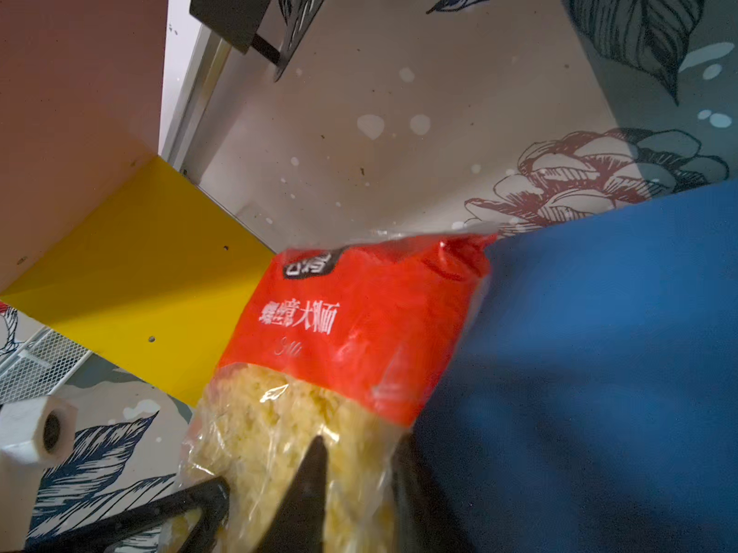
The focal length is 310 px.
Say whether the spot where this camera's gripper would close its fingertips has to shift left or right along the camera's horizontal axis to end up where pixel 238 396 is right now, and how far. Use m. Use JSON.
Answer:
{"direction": "left", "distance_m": 0.070}

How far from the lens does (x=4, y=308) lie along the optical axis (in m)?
0.39

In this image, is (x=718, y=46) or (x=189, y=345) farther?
(x=189, y=345)

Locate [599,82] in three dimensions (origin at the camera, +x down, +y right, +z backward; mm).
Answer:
(-163, 207, -281)

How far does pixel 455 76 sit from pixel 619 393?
30.3 centimetres

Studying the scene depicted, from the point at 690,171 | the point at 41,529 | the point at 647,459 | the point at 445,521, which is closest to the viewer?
the point at 445,521

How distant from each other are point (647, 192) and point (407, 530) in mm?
396

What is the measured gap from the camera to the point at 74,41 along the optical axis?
6.64 inches

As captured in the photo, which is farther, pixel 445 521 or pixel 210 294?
pixel 210 294

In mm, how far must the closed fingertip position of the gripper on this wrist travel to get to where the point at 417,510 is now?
31

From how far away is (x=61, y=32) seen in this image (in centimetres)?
16.0

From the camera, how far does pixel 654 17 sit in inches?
9.58

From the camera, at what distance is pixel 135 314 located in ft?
1.10

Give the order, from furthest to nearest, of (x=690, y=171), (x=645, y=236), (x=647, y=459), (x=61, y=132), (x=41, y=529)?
(x=41, y=529) > (x=690, y=171) > (x=61, y=132) > (x=645, y=236) > (x=647, y=459)

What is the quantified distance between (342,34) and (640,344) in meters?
0.35

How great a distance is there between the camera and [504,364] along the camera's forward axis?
162 millimetres

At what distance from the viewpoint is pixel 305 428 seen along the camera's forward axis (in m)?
0.13

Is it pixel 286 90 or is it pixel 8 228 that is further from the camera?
pixel 286 90

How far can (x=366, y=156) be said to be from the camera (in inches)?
16.18

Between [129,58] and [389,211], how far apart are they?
0.32 metres

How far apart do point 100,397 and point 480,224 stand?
1.890ft

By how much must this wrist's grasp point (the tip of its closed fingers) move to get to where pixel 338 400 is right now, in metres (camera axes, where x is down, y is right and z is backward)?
(-0.003, -0.009, -0.029)

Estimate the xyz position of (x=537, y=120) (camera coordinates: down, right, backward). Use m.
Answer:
(-0.150, 0.171, -0.318)

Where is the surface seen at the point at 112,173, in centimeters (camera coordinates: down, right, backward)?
(-9.8, -26.0, -30.8)

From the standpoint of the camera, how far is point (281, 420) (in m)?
0.15

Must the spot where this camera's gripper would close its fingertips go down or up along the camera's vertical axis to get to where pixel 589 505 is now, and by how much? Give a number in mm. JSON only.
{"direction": "down", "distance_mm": 24}

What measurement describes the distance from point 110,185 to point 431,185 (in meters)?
0.37
